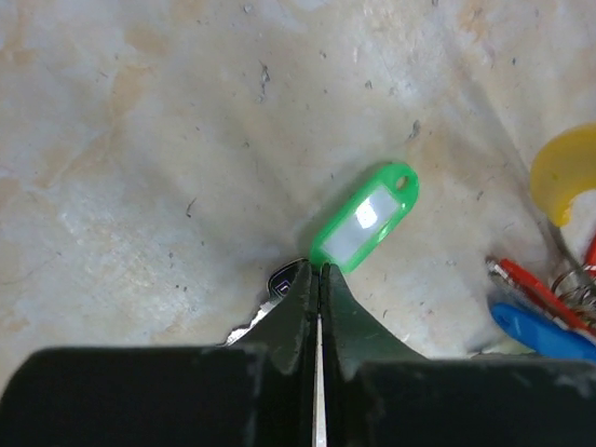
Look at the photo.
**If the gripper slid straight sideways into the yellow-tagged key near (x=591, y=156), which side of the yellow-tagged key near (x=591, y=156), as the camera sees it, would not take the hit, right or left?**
right

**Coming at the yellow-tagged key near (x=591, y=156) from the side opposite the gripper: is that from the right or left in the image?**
right

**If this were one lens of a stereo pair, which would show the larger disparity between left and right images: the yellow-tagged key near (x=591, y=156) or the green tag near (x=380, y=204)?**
the yellow-tagged key

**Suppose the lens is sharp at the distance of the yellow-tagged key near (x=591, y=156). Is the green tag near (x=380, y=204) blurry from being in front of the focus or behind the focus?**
behind the focus

